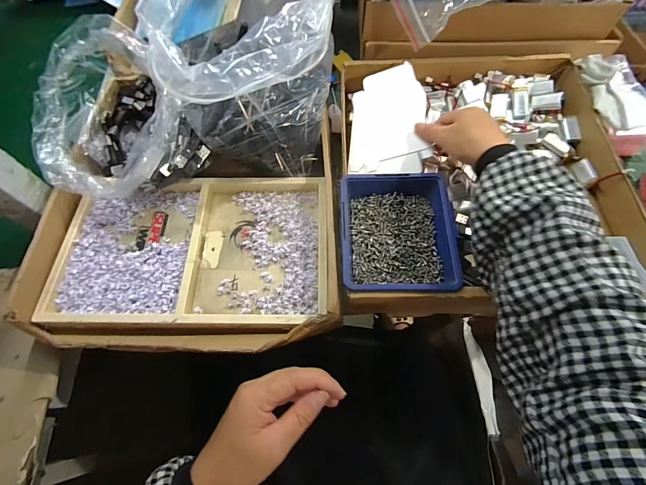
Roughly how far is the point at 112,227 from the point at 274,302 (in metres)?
0.243

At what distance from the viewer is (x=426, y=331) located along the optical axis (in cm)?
86.2

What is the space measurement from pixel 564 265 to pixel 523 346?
0.247 feet

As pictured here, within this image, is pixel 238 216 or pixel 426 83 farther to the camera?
pixel 426 83

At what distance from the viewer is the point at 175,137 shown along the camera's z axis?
0.401m

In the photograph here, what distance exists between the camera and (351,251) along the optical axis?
0.362 m

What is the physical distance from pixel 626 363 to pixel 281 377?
23.5 centimetres

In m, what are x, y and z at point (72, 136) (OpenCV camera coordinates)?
(-0.326, -0.138, 0.401)

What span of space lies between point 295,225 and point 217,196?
120 millimetres

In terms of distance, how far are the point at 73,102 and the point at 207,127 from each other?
0.217 meters

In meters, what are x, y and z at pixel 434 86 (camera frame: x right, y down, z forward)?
(0.175, -0.245, 0.498)

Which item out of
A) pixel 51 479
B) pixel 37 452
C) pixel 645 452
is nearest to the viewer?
pixel 645 452

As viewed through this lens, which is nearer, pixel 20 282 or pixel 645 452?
pixel 645 452

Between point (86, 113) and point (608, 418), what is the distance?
2.043ft

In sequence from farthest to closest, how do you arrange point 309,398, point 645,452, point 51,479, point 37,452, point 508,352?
point 51,479
point 37,452
point 508,352
point 309,398
point 645,452

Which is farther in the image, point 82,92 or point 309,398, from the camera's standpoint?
point 82,92

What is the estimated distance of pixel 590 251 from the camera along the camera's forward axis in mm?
251

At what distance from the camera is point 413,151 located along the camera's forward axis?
412mm

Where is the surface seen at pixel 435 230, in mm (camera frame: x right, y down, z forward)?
(131, -14, 372)

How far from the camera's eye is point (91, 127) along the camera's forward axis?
1.415 feet

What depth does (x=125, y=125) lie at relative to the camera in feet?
1.477

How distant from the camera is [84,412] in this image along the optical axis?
0.541m

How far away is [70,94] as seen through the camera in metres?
0.409
